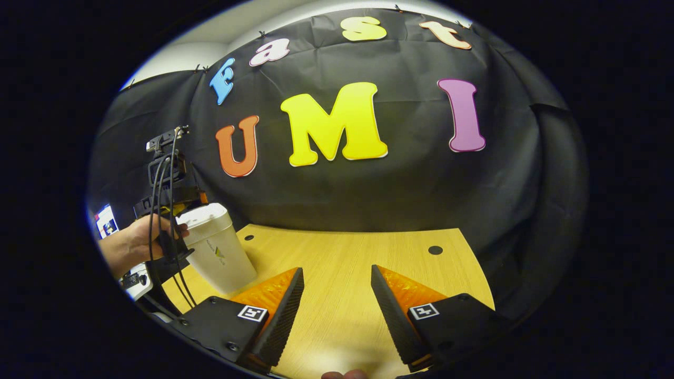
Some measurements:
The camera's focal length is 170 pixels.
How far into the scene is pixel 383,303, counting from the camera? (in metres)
about 0.097 m

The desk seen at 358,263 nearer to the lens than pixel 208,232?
no

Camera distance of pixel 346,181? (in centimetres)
about 58.7 cm

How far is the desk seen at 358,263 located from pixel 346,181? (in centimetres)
about 32.0 cm

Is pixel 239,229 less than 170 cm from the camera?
yes

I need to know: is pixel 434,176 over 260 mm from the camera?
yes

